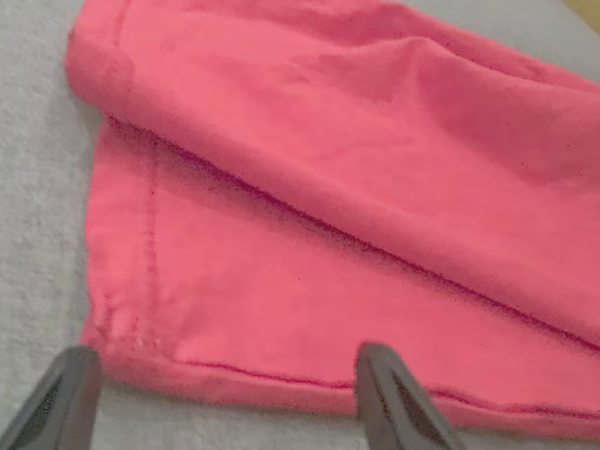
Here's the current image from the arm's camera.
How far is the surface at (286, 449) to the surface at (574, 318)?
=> 10.7 cm
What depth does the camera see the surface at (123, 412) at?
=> 12.6 cm
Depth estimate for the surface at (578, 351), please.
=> 19.8 cm
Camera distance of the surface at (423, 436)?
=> 9.0 cm
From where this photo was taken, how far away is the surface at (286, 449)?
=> 13.5 cm
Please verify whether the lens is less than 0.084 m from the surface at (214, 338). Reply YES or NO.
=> NO
